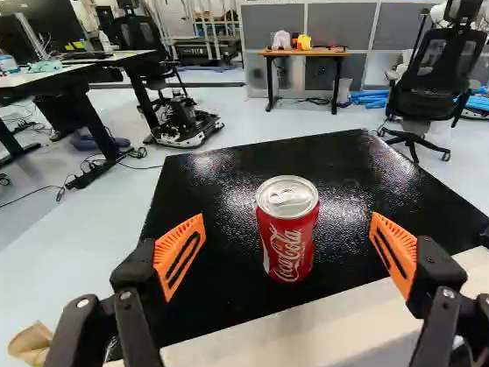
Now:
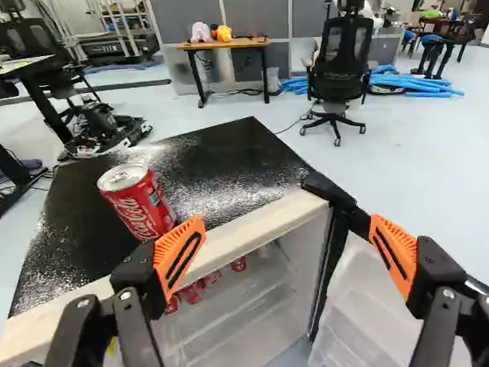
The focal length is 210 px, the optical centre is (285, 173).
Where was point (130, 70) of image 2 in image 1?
[210, 71]
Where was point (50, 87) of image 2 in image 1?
[147, 78]
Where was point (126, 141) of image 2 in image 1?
[201, 134]
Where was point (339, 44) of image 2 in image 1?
[438, 58]
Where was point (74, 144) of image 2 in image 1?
[159, 130]
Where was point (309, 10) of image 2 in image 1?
[397, 22]
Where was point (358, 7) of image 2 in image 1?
[471, 18]
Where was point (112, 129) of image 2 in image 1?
[192, 122]
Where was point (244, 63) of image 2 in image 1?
[317, 72]
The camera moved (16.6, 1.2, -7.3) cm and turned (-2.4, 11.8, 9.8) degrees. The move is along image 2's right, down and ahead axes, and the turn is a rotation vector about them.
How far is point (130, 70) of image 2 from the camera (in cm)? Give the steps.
Match in image 1: (210, 71)
Lens distortion: small
Without the rotation = (210, 71) rotated by (2.4, -11.8, -9.8) degrees = (134, 68)
Disparity in x = 134 - 130 = 4 px, too small to triangulate
Depth ≈ 426.3 cm
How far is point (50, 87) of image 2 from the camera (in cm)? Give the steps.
Match in image 1: (147, 78)
Lens distortion: too large to triangulate
Depth ≈ 205.4 cm
